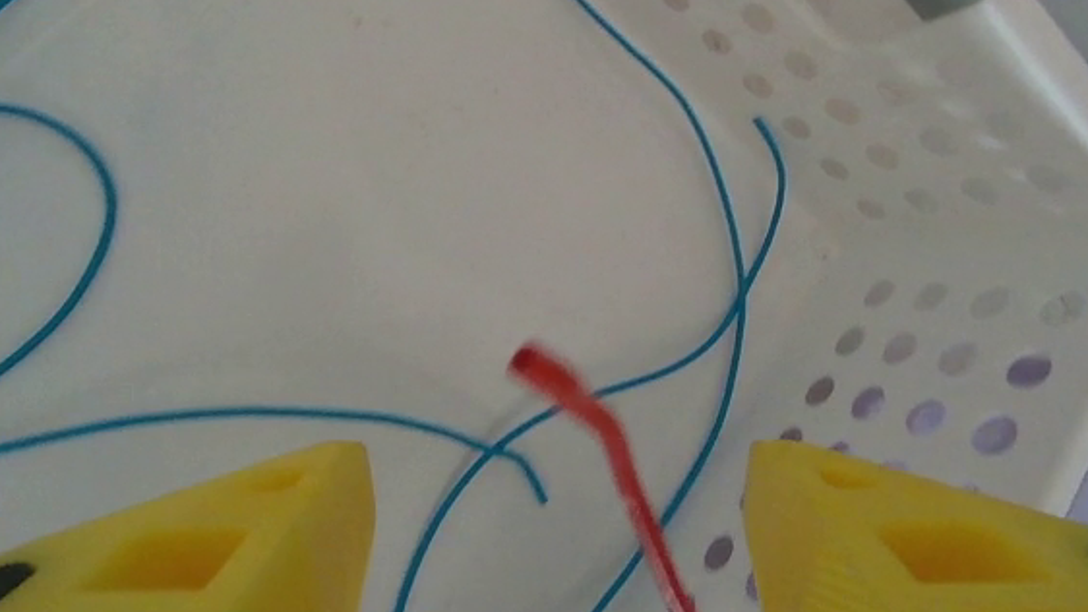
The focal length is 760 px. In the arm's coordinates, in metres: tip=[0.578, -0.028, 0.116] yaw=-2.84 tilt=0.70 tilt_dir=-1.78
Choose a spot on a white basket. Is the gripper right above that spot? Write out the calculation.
White basket: pixel (393, 167)
Spot straight below the gripper: (413, 403)
Offset right in the picture ≈ -0.005 m
Offset up in the picture ≈ 0.053 m
Picture right, in the arm's axes = (cos(yaw), sin(yaw)) = (cos(-2.84), sin(-2.84)) = (-0.955, -0.297)
Picture up, in the arm's axes = (-sin(yaw), cos(yaw)) = (0.297, -0.955)
Move = offset right × picture right + offset up × picture up = -0.005 × (-0.955, -0.297) + 0.053 × (0.297, -0.955) = (0.021, -0.049) m
Goal = tip + move = (0.578, -0.028) + (0.021, -0.049) = (0.599, -0.077) m
Length of the move = √(0.021² + (-0.049)²) = 0.053 m
Lined up (within 0.02 m)? 0.053 ≥ 0.02, so no
